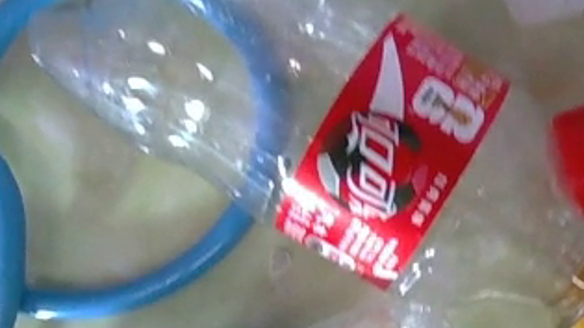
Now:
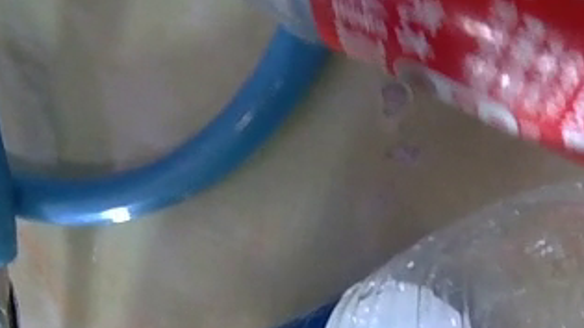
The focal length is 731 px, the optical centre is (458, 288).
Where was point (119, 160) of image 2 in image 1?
[92, 282]
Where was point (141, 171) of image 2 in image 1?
[114, 289]
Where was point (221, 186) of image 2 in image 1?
[165, 302]
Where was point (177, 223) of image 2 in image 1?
[129, 322]
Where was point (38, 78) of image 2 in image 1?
[48, 228]
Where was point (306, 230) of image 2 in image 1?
out of view
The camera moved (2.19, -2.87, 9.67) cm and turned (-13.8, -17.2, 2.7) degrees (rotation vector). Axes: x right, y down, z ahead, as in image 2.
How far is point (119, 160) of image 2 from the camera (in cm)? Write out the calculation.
In image 1: (92, 282)
Lens distortion: small
Corrected for the turn = (92, 282) rotated by (13.8, 17.2, -2.7) degrees = (328, 122)
Parallax in x = 328 - 119 = 209 px
Pixels from centre = 328 - 458 = -130 px
Depth = (focal length · move right - pixels from centre · move ahead) / parallax = (731 · 2.19 - (-130) · 9.67) / 209 = (1600.89 - (-1257.1)) / 209 = 2857.99 / 209 = 13.7 cm
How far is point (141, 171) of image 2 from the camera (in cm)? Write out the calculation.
In image 1: (114, 289)
Lens distortion: small
Corrected for the turn = (114, 289) rotated by (13.8, 17.2, -2.7) degrees = (347, 127)
Parallax in x = 347 - 141 = 206 px
Pixels from centre = 347 - 458 = -111 px
Depth = (focal length · move right - pixels from centre · move ahead) / parallax = (731 · 2.19 - (-111) · 9.67) / 206 = (1600.89 - (-1073.37)) / 206 = 2674.26 / 206 = 13.0 cm
